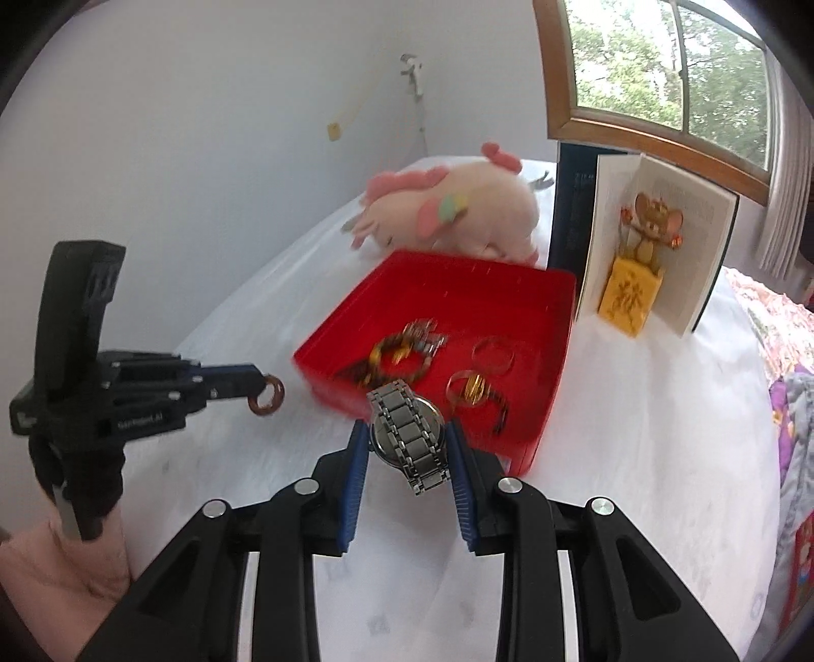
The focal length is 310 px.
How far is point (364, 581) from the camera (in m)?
0.205
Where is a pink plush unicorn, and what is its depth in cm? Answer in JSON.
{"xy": [458, 214], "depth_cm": 41.5}
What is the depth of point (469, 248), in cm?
47.2
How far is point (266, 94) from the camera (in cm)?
91.1
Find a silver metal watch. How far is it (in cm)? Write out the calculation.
Location: (409, 433)
Edge pixels: (375, 453), (443, 419)
Span in pixels = sqrt((443 - 375)**2 + (453 - 419)**2) = 76 px
Physical span ~ 3.0 cm
Depth = focal length * physical span / span in pixels = 310 * 3.0 / 76 = 12.2 cm
